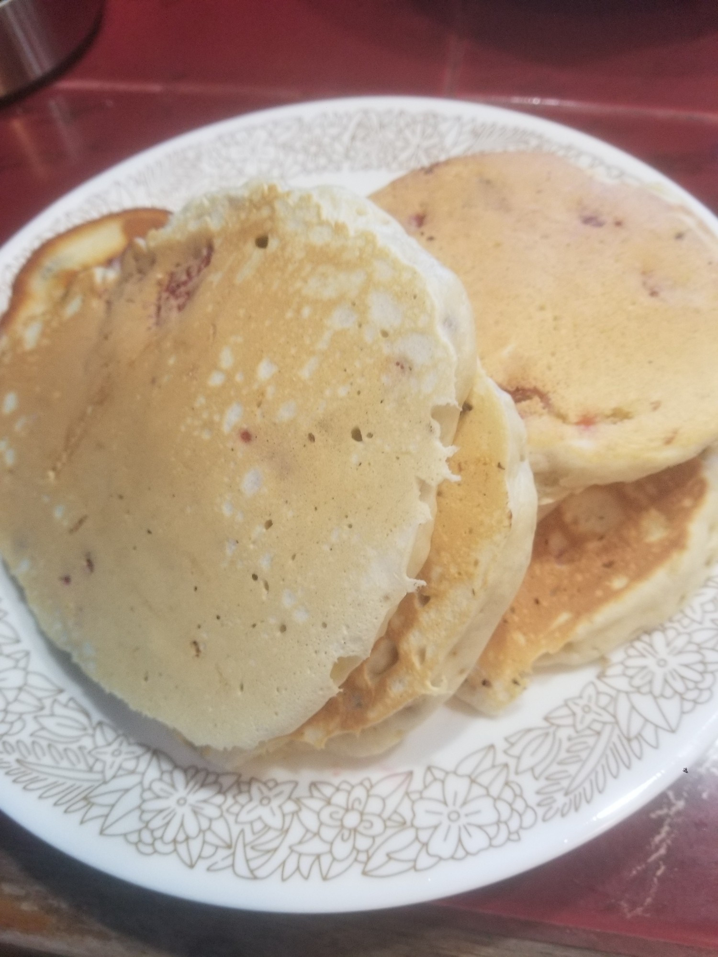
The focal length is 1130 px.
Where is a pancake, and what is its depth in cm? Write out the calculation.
Location: (446, 593)
Edges: (354, 754), (523, 429)
Apparent span = √((523 − 354)² + (754 − 429)²) = 366 px
Real span ≈ 10.5 cm
Distance from the camera = focal length × real span / apparent span = 1130 × 10.5 / 366 = 32.4 cm
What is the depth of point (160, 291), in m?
0.381
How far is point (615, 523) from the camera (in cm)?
36.0
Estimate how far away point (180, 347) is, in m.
0.355
